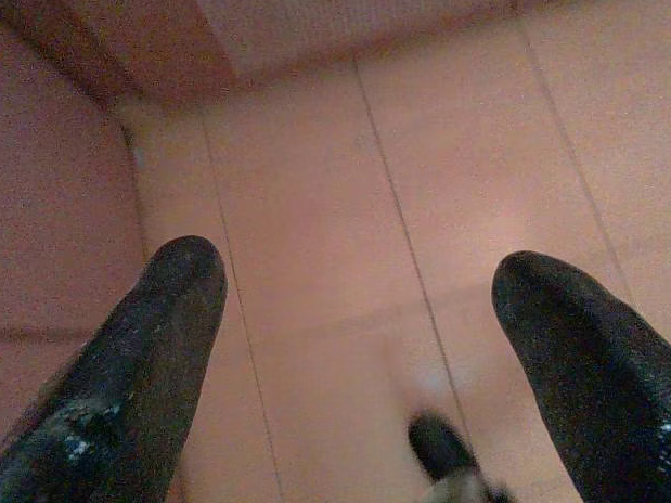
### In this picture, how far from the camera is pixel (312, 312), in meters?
~0.707 m

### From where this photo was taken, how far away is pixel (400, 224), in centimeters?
~72.0 cm

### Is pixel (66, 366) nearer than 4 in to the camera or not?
yes

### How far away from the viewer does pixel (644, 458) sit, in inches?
~2.3 in

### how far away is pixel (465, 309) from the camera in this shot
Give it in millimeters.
~673 mm

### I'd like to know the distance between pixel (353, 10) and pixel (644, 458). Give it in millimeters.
~635 mm

